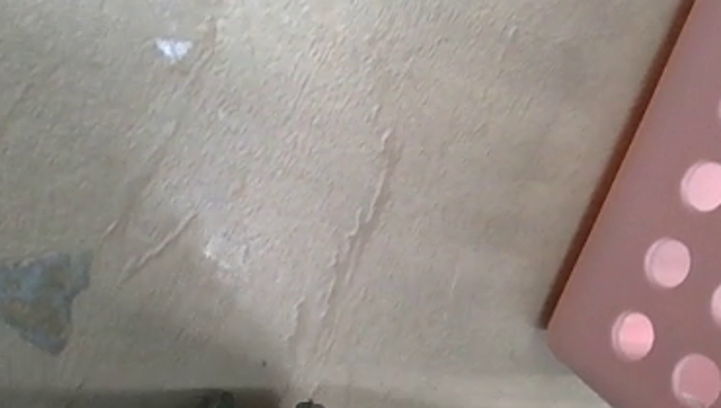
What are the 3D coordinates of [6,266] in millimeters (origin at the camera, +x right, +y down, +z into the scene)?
(-52, 9, 119)

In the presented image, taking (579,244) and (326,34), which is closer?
(326,34)

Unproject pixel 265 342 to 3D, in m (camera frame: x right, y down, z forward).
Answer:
(-0.017, 0.025, 0.148)

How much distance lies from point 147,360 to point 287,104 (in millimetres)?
48

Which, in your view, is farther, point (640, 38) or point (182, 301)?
point (640, 38)

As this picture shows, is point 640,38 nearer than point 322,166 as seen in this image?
No

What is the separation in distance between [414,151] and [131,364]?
0.060 metres

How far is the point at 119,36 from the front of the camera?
116 millimetres

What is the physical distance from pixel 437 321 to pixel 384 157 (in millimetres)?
39

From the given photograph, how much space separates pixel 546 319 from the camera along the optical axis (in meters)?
0.183

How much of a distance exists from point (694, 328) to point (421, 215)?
5.0 centimetres

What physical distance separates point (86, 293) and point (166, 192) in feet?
0.066

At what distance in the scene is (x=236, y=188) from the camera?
0.133 meters

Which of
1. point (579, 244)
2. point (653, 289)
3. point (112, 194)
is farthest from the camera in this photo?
point (579, 244)

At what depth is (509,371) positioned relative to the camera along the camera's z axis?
0.603 feet

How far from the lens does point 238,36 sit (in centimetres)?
12.4

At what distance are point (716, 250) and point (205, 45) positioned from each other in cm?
9.0

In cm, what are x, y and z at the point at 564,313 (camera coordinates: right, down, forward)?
(4.1, 2.3, 17.3)

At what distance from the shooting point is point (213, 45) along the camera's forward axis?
0.403ft

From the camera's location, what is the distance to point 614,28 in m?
0.159

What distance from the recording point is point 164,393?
0.142 m

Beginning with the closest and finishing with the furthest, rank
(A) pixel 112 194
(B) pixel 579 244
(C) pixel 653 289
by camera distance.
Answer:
(A) pixel 112 194
(C) pixel 653 289
(B) pixel 579 244

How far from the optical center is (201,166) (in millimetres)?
129
